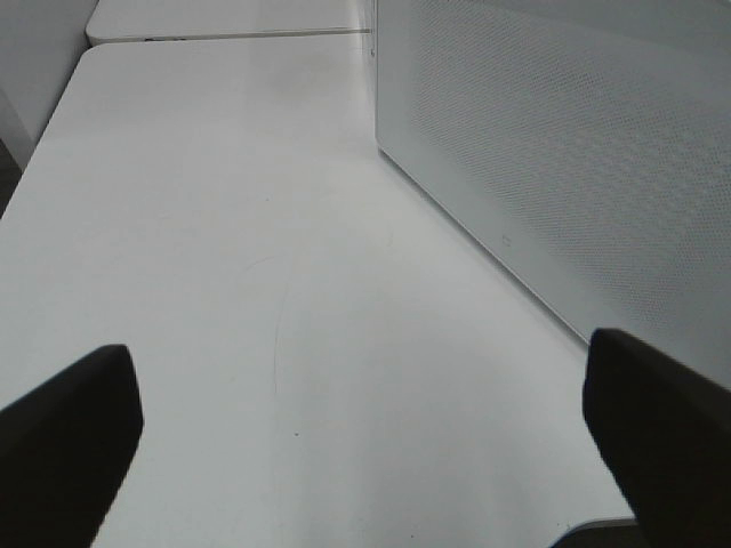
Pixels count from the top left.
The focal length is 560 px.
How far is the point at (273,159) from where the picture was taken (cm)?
about 54.3 centimeters
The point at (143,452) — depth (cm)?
about 36.1 centimeters
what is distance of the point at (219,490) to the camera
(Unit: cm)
about 34.5 centimeters
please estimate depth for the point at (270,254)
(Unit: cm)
about 46.6 centimeters
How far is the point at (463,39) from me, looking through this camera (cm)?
about 37.3 centimeters
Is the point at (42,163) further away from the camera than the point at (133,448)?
yes
